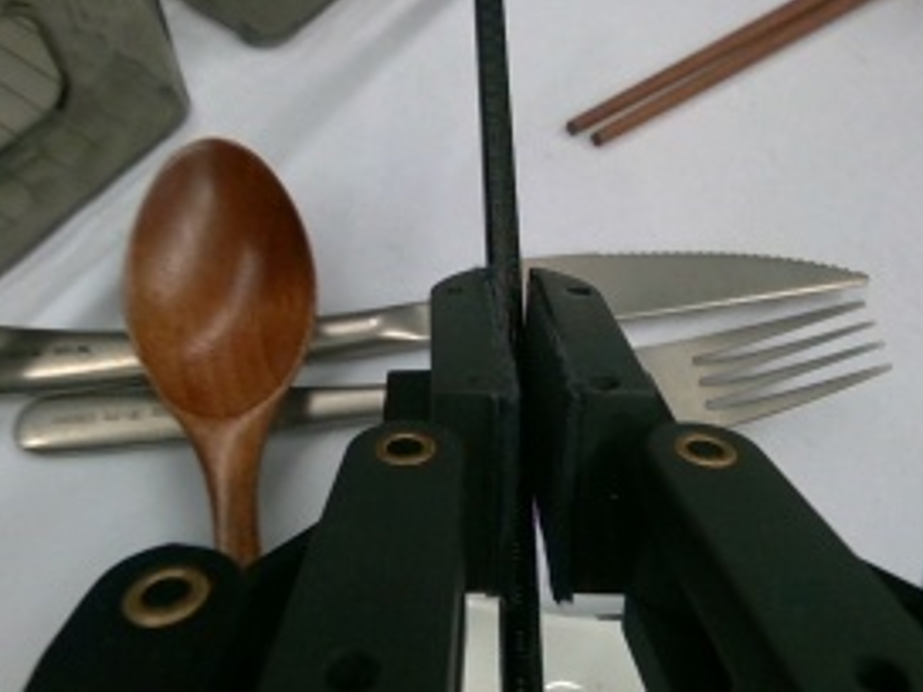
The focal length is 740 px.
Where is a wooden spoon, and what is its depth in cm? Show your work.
Pixel: (218, 276)
Opposite edges: (137, 351), (307, 351)
Size in pixels = 307 - 137 = 170 px
Real size ≈ 3.7 cm
Depth = focal length · real size / size in pixels = 740 · 3.7 / 170 = 16.1 cm
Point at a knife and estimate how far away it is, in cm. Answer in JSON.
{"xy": [690, 283], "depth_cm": 19.0}
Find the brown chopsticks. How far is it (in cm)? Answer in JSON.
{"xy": [816, 5], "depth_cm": 25.7}
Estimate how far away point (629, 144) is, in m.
0.220
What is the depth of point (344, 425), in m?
0.168
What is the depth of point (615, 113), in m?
0.226
